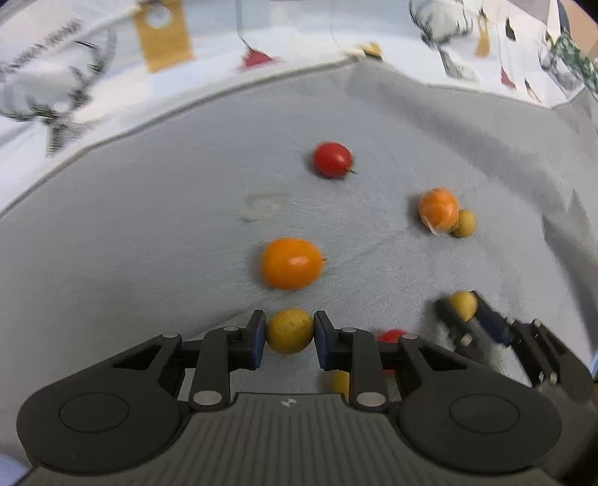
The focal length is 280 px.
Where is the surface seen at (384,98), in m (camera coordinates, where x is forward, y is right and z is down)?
(0.268, 0.104, -0.170)

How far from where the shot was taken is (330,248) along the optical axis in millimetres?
205

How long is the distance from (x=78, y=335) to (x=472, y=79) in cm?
68.2

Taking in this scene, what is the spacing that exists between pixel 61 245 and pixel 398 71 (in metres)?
0.398

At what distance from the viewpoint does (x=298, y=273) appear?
0.174m

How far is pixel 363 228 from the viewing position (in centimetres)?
21.5

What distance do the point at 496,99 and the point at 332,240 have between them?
495 millimetres

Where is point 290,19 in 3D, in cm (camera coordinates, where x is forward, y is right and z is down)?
(27.9, -0.2, -31.0)

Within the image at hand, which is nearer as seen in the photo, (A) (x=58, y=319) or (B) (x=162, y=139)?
(A) (x=58, y=319)

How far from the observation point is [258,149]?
231mm

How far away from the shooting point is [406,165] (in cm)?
24.7

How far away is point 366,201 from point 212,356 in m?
0.185

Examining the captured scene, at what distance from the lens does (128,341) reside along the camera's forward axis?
0.528 ft

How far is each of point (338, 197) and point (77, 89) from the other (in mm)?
343

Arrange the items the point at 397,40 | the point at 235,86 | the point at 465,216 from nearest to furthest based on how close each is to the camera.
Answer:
the point at 465,216 → the point at 235,86 → the point at 397,40

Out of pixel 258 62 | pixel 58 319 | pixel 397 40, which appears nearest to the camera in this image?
pixel 58 319

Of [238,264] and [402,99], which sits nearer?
[238,264]

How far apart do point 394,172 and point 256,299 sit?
0.170m

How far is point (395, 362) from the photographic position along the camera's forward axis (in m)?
0.090

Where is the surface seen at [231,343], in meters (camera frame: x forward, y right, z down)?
(0.101, -0.023, 0.036)

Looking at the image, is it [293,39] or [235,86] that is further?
[293,39]

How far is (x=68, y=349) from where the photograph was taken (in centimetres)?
15.0

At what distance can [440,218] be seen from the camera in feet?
0.685
